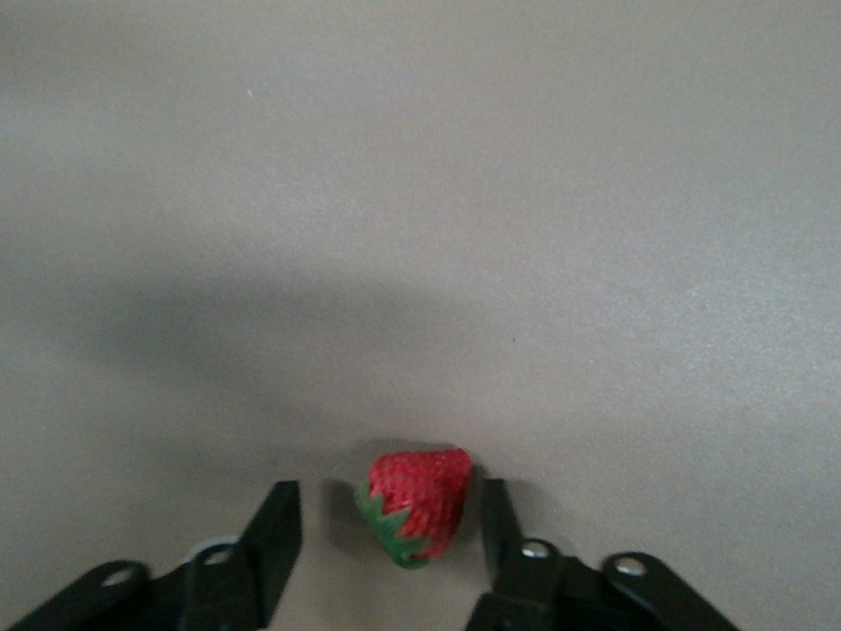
depth reading for the red strawberry (centimetres):
14
Aim at the red strawberry image vertical direction:
up
